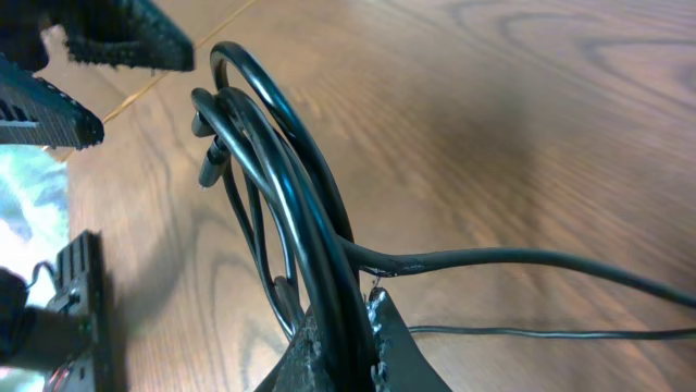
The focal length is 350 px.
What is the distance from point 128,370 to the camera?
0.396 meters

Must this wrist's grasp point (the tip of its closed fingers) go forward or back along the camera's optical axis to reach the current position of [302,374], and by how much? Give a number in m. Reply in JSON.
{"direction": "back", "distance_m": 0.035}

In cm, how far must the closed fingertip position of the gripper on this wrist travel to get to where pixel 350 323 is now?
2.7

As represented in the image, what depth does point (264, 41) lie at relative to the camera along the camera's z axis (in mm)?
692

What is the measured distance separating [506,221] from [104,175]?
2.325ft

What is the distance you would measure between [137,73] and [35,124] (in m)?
0.801

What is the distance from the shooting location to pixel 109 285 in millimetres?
492

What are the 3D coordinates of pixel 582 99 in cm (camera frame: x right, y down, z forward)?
(23.2, -9.2, 34.1)

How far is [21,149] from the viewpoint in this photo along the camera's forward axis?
762mm

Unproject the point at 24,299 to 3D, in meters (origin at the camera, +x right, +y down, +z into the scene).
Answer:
(-0.339, 0.112, 0.370)

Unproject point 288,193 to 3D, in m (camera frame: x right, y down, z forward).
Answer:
(-0.011, 0.000, 0.072)

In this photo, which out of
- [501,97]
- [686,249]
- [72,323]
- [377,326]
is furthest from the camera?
[72,323]

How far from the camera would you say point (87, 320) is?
425 mm

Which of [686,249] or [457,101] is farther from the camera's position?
[457,101]

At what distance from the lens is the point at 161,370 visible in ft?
1.238

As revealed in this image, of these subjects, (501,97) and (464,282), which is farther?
(501,97)

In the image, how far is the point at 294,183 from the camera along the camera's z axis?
0.073 m

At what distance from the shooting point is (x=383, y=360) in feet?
0.206

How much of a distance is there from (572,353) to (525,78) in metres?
0.278

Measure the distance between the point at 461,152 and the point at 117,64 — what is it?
1.005ft

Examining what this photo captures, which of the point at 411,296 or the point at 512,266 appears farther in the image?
the point at 411,296

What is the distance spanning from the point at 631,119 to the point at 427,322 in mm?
255

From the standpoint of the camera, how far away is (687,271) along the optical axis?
0.239 m

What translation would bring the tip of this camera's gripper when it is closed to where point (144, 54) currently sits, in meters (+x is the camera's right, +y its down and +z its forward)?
(-0.088, -0.096, 0.058)

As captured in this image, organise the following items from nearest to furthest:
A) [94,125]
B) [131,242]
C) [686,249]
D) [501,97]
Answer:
[94,125], [686,249], [501,97], [131,242]

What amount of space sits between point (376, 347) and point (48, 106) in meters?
0.128

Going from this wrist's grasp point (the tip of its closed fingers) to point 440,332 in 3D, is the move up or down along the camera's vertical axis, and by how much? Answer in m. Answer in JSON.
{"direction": "down", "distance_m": 0.077}
